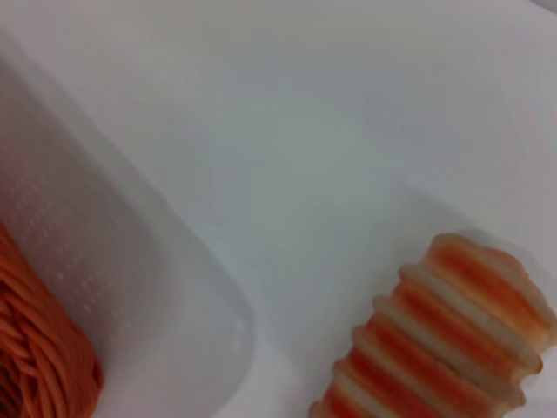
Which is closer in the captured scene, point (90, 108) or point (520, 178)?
point (520, 178)

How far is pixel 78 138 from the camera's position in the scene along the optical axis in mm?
267

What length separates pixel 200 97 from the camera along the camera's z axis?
0.842ft

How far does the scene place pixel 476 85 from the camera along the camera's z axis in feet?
0.744

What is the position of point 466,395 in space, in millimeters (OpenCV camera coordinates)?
(58, 59, 170)

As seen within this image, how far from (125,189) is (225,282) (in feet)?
0.227

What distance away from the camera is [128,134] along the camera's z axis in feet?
0.856

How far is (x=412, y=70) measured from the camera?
23.5 centimetres

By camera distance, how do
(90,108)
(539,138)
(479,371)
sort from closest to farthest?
(479,371) → (539,138) → (90,108)

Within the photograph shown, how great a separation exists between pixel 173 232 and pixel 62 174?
69mm

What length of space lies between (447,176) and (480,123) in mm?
27

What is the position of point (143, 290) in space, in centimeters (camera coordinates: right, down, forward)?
(-6.4, 3.6, 23.8)

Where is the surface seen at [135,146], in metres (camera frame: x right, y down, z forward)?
(-0.073, -0.031, 0.258)

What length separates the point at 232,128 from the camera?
248 mm

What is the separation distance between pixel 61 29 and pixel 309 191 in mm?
168

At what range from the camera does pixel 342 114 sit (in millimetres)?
238

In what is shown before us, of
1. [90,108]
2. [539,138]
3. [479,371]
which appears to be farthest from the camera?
[90,108]

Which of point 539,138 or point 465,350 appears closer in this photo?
point 465,350

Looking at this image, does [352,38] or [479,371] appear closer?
[479,371]

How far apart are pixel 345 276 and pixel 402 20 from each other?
0.394 feet

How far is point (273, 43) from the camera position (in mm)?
255

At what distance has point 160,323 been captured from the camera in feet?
0.763

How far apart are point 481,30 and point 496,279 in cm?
11.8
